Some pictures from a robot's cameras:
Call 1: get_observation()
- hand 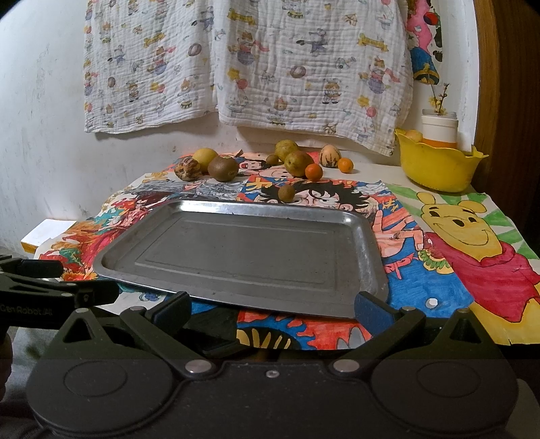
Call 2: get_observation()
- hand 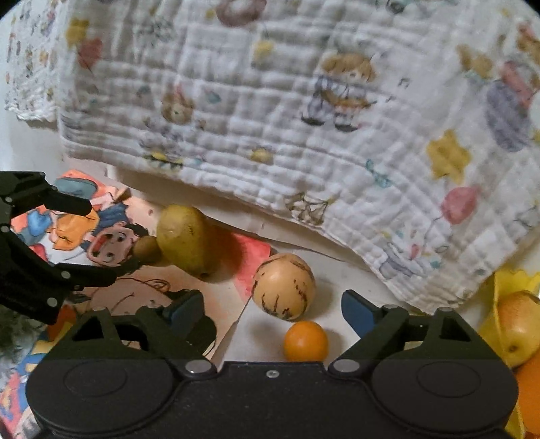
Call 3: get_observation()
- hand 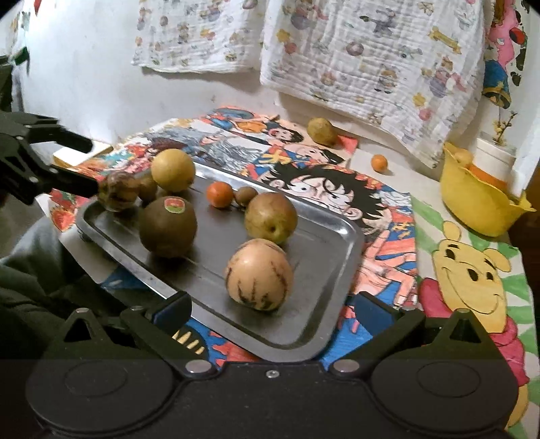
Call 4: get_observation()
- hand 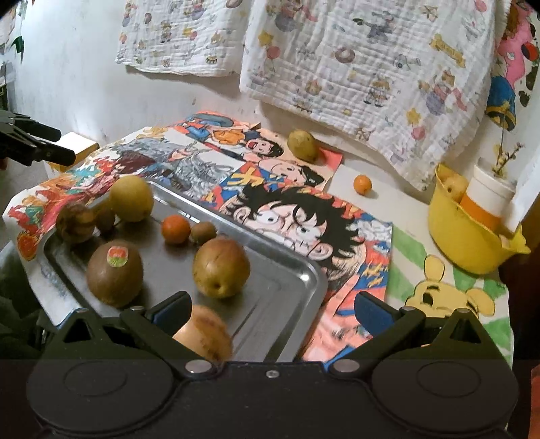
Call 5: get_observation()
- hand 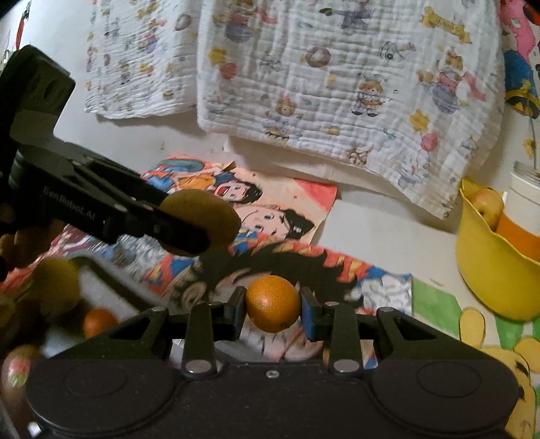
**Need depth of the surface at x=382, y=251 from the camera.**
301 millimetres

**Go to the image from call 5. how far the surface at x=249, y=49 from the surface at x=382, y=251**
340 millimetres

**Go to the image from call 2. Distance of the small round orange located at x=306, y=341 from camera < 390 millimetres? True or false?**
true

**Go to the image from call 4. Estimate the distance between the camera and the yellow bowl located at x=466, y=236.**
284 millimetres

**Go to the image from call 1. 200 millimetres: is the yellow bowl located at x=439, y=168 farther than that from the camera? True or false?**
true

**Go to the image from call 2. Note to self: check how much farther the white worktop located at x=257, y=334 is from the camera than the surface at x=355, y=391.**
145 millimetres

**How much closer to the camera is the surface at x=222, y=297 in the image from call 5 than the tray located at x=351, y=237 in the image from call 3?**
50 millimetres

